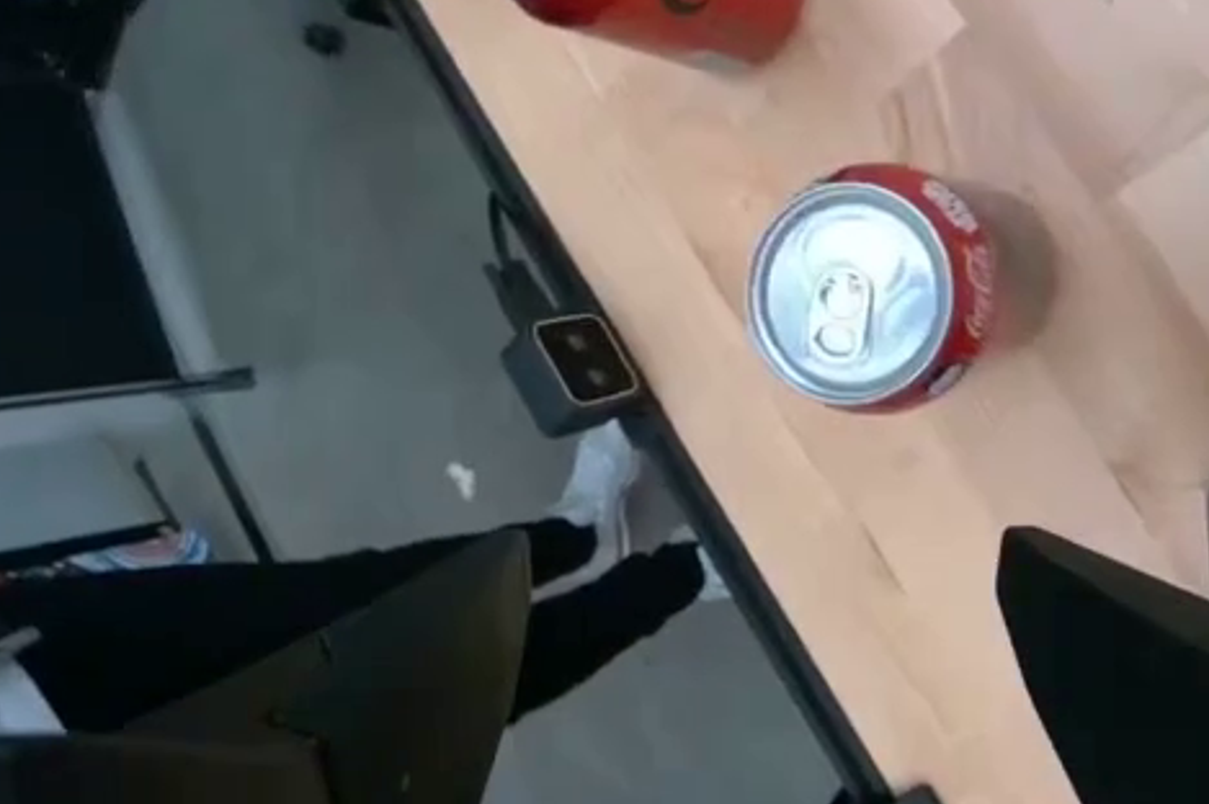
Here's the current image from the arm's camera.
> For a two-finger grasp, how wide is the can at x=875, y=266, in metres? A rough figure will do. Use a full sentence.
The real-world width of the can at x=875, y=266 is close to 0.06m.
